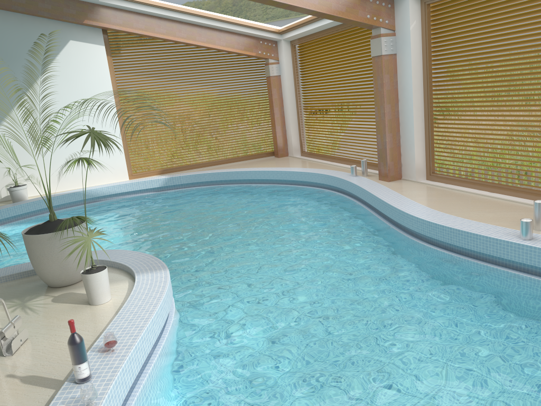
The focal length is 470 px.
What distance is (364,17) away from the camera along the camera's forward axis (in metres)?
7.66

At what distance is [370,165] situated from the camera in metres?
9.79

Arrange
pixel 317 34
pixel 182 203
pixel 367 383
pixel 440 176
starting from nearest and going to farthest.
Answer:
pixel 367 383 < pixel 440 176 < pixel 182 203 < pixel 317 34

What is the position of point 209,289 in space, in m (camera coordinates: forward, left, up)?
(5.22, 0.68, -0.97)

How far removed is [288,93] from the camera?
12364mm

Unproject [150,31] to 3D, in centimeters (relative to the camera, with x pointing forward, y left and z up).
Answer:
(1112, 284, 407)

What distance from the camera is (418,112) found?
7930 mm

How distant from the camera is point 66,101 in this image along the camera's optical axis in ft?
36.1

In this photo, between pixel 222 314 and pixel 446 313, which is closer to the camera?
pixel 446 313

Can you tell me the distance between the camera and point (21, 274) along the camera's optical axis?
5.50 m

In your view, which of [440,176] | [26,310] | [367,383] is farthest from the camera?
[440,176]

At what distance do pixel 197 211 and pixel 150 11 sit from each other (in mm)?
5089

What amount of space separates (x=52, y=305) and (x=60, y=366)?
1.30 meters

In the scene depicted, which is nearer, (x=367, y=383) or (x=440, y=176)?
(x=367, y=383)

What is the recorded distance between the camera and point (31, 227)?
5219 mm

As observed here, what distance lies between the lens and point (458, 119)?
757 cm

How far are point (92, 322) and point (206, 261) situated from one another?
2.15 meters

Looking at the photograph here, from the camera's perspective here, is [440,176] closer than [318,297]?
No

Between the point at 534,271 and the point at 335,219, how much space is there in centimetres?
318

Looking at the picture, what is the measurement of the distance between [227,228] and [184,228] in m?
0.80

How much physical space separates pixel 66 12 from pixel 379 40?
7.00 metres

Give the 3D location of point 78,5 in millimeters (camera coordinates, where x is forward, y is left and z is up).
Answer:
(10453, 4285, 4403)

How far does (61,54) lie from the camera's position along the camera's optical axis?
35.4 ft
